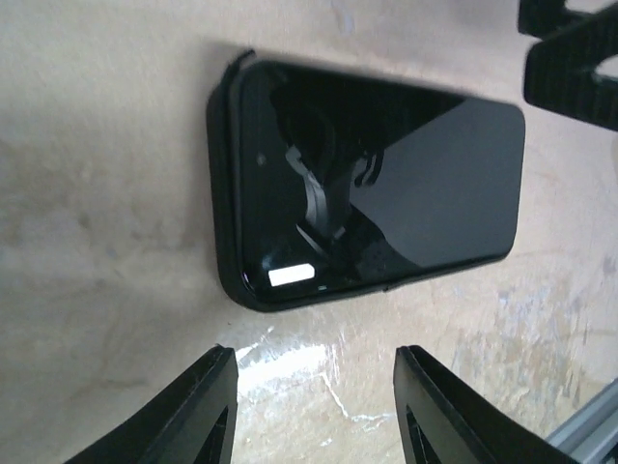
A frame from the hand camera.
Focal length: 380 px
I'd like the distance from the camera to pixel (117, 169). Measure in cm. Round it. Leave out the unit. 10
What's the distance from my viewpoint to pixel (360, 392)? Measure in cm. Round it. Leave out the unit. 15
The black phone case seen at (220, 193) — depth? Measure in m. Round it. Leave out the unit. 0.11
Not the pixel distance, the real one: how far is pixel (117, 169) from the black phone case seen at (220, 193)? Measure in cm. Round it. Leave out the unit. 3
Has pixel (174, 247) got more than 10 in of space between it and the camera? no
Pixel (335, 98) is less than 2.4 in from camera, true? no
